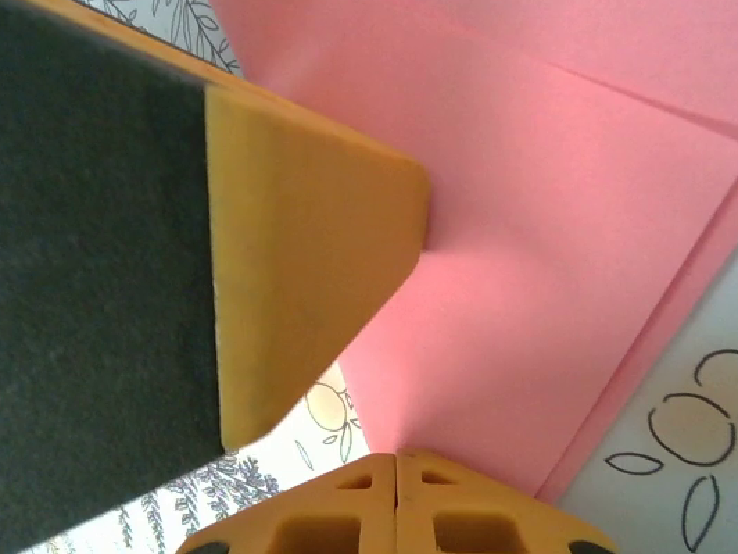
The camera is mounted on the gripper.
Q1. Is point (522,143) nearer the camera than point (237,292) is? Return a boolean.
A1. false

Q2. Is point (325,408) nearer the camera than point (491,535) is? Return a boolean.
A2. false

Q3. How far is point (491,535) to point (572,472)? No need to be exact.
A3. roughly 14 millimetres

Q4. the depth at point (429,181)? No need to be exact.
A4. roughly 79 millimetres

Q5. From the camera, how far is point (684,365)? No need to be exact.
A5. roughly 63 millimetres

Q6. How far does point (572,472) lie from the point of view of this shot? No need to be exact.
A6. roughly 75 millimetres

